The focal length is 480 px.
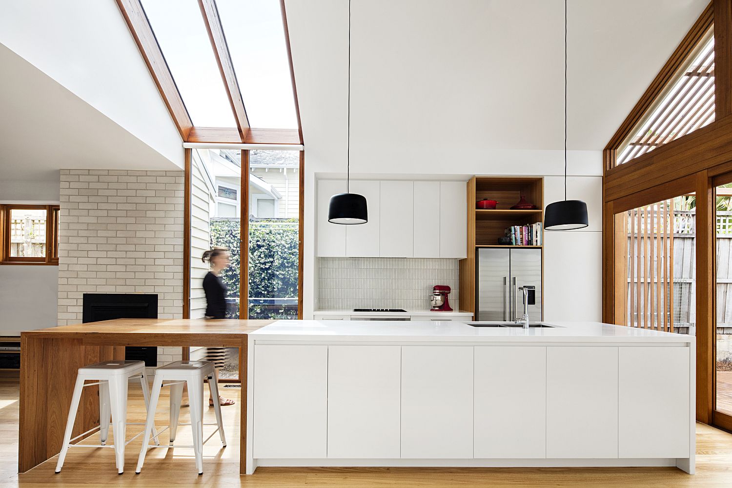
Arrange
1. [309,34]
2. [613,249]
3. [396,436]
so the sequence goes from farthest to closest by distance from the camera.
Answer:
[613,249] → [309,34] → [396,436]

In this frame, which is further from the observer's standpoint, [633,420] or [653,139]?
[653,139]

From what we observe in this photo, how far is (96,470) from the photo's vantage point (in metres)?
2.92

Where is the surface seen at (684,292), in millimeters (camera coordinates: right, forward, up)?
(2697, 4070, -411)

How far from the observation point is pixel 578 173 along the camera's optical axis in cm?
525

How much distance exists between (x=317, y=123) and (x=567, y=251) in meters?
3.02

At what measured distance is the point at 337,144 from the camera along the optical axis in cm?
522

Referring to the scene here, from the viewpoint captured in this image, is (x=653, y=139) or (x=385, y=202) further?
(x=385, y=202)

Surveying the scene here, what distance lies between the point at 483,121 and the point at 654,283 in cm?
225

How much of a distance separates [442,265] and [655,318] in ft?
7.44

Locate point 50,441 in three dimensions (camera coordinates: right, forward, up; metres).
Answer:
(-2.04, 3.11, -1.28)

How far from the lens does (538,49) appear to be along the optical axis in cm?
416

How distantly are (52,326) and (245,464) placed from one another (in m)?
4.34

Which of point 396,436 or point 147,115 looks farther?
point 147,115

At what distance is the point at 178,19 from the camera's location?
4.12 m

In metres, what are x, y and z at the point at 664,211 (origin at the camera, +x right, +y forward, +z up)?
(2.68, 4.31, 0.30)

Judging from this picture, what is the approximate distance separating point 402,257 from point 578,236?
75.8 inches

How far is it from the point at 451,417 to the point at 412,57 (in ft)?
9.91

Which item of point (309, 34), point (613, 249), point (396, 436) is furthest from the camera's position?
point (613, 249)

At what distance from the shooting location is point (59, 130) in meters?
3.89

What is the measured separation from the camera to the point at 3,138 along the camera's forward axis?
13.7 ft

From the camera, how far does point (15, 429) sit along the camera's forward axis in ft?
11.8

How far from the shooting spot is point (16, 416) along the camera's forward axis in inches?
154
